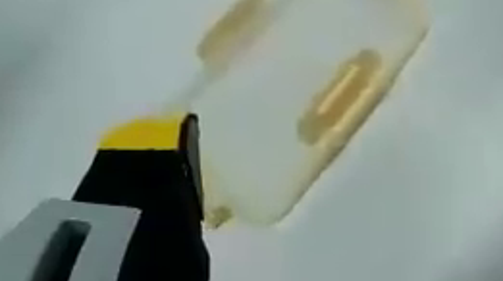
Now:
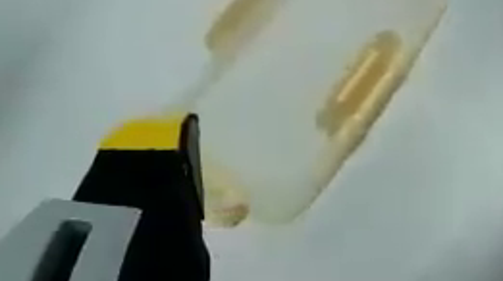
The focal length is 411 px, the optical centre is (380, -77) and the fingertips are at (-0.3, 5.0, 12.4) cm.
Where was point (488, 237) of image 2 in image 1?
[480, 246]
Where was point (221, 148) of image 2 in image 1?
[212, 153]
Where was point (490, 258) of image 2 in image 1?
[482, 266]
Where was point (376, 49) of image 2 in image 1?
[357, 65]
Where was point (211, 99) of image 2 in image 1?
[205, 102]
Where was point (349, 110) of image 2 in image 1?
[329, 122]
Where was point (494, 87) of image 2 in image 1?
[476, 105]
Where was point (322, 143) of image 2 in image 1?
[303, 152]
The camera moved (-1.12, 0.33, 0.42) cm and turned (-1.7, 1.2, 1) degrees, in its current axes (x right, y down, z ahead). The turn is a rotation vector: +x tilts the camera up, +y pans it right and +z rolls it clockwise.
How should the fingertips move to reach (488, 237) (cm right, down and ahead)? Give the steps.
In image 1: (480, 246)
Lens distortion: too large to triangulate
Estimated depth ≈ 13.8 cm
Right of the camera ≈ 4.8 cm
Down from the camera ≈ 14.0 cm
Offset = (right, down, depth) - fingertips = (4.8, 14.0, 13.8) - (-0.3, 5.0, 12.4) = (5.1, 9.0, 1.4) cm
Would closing now pinch that exact spot? no
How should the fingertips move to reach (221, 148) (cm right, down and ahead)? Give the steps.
In image 1: (212, 153)
Lens distortion: too large to triangulate
Estimated depth ≈ 19.4 cm
Right of the camera ≈ -9.0 cm
Down from the camera ≈ 12.7 cm
Offset = (right, down, depth) - fingertips = (-9.0, 12.7, 19.4) - (-0.3, 5.0, 12.4) = (-8.7, 7.7, 7.0) cm
Would closing now pinch that exact spot? no
